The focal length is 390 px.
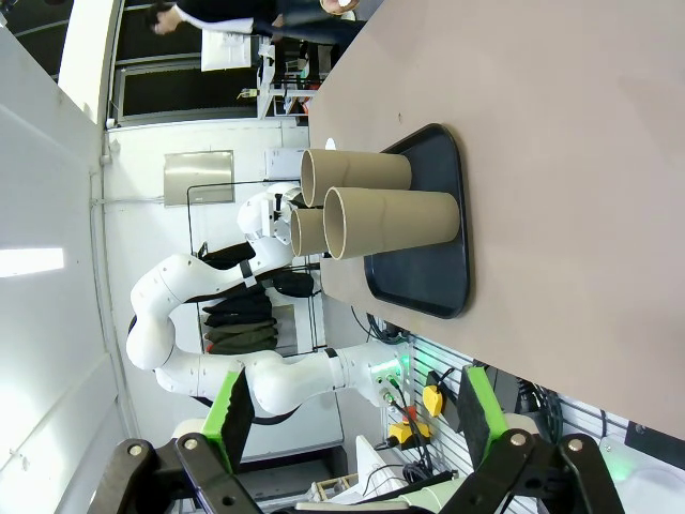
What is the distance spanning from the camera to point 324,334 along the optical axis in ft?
14.45

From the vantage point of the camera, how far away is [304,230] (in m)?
0.65

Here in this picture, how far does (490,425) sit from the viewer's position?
0.10 metres

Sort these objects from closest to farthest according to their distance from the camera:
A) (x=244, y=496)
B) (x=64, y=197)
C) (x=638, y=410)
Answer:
1. (x=244, y=496)
2. (x=638, y=410)
3. (x=64, y=197)

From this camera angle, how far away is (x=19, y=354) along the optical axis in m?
1.77

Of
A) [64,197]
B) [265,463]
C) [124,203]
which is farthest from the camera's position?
[265,463]

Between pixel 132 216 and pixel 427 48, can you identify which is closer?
pixel 427 48

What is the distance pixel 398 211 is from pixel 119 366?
409.7 cm

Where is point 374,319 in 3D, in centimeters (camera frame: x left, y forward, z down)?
(-8.2, 107.1, 14.3)

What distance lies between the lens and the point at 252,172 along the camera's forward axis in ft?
13.43

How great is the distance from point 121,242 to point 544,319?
4.18 metres

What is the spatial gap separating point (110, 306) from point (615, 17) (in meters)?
4.32

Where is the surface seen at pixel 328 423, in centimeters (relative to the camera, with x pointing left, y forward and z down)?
(19.9, 449.5, 189.6)

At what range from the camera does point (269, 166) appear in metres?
4.14

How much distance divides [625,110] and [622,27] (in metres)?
0.07

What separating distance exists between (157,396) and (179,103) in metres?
3.27

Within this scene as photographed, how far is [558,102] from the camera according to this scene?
0.30m

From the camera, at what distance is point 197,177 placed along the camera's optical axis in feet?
12.81

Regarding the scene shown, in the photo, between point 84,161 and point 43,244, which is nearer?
point 43,244

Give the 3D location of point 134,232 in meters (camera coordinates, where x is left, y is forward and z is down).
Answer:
(2.215, 3.693, -0.369)

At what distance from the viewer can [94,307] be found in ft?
10.40

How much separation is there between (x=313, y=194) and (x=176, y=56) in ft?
13.94

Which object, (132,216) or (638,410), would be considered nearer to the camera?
(638,410)
